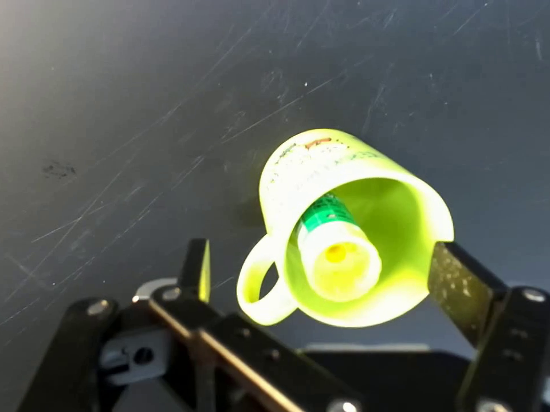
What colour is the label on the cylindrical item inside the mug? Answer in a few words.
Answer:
green
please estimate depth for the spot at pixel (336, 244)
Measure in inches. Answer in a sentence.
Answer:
The image puts the spot at pixel (336, 244) at a depth of 7.1 in.
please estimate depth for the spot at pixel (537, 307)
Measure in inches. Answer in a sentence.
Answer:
The spot at pixel (537, 307) is at a depth of 4.6 in.
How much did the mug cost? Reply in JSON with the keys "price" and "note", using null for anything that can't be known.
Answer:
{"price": null, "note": "The photo doesn't show what the mug cost, so I can't tell."}
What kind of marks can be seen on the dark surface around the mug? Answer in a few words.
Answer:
light scratches
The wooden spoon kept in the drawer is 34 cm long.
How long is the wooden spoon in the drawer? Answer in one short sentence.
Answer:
The wooden spoon is 34 cm long.
